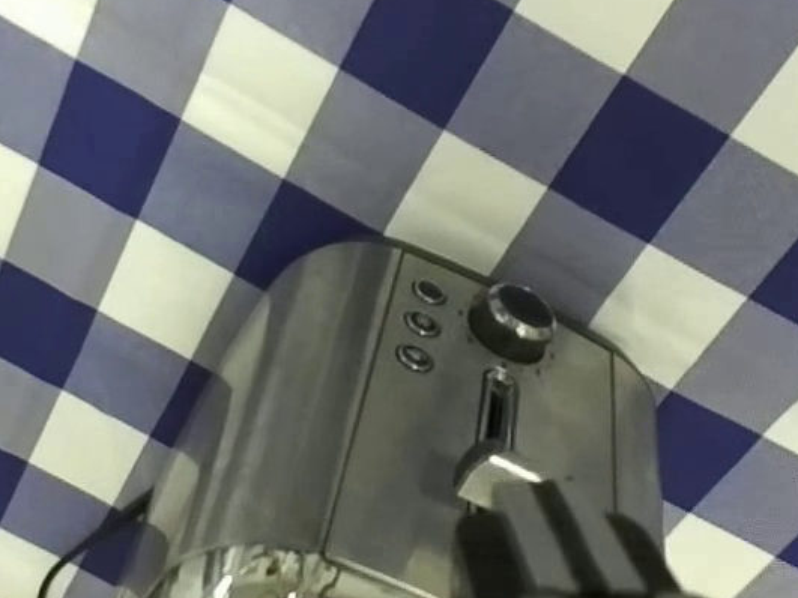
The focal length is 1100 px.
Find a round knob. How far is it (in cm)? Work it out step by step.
Pixel: (511, 319)
Edges: (480, 297), (546, 347)
Apparent size = √((546 − 480)² + (347 − 297)²) = 83 px
Real size ≈ 2.6 cm
Distance = focal length × real size / apparent size = 1100 × 2.6 / 83 = 34.5 cm
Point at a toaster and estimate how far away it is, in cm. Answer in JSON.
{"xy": [412, 391], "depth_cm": 32.3}
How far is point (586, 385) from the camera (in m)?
0.358
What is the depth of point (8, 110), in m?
0.392
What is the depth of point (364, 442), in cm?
30.1
